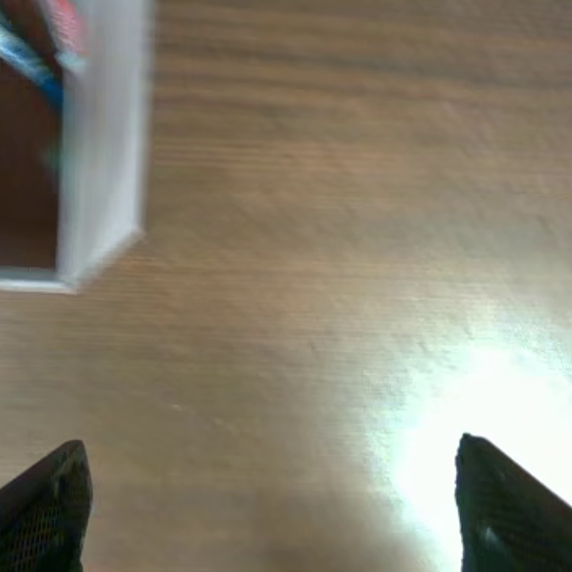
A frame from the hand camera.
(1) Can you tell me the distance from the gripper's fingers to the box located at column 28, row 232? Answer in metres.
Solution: 0.17
